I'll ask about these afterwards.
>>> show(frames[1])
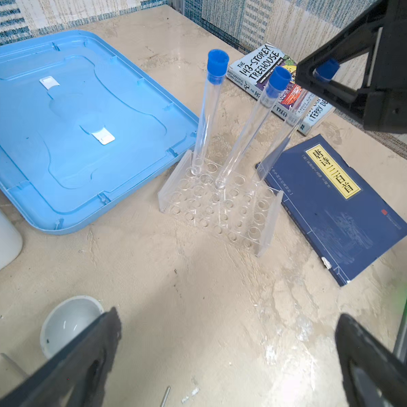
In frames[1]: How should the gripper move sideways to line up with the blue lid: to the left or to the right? Left
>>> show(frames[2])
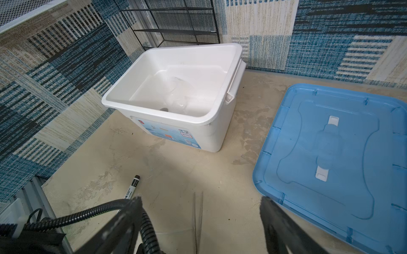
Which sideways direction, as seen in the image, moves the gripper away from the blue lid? Left
